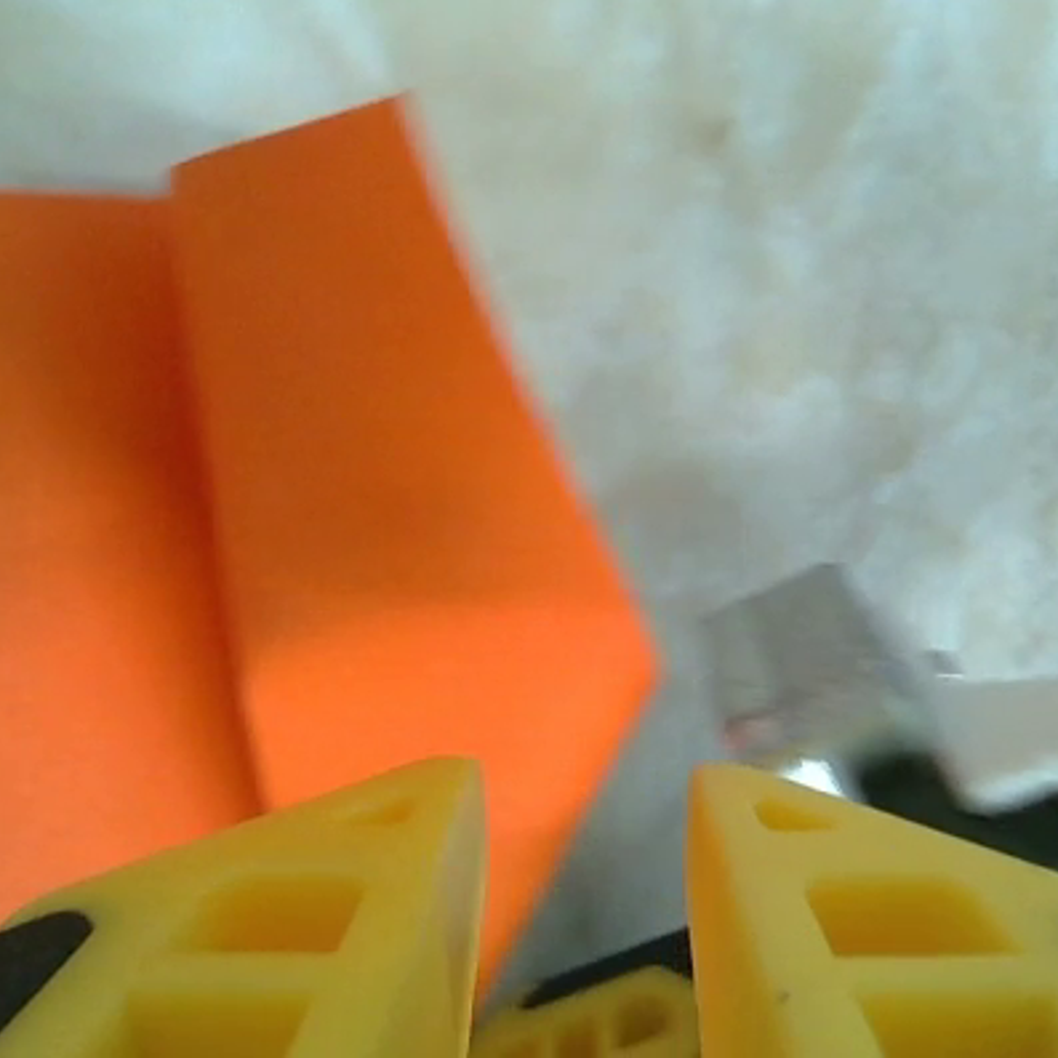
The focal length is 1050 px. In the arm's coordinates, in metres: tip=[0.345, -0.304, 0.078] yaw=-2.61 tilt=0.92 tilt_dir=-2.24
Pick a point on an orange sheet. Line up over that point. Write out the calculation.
Orange sheet: pixel (19, 686)
Going straight down, the gripper lands at: (204, 642)
Offset right in the image ≈ -0.021 m
Offset up in the image ≈ 0.001 m
Image right, in the arm's axes = (cos(yaw), sin(yaw)) = (cos(-2.61), sin(-2.61)) = (-0.862, -0.507)
Image up, in the arm's axes = (-sin(yaw), cos(yaw)) = (0.507, -0.862)
Move = offset right · image right + offset up · image up = -0.021 · (-0.862, -0.507) + 0.001 · (0.507, -0.862) = (0.019, 0.010) m
Target = tip + move = (0.345, -0.304) + (0.019, 0.010) = (0.364, -0.294) m
Distance to move = √(0.019² + 0.010²) = 0.021 m
Lined up already (within 0.02 m)? 0.021 ≥ 0.02, so no
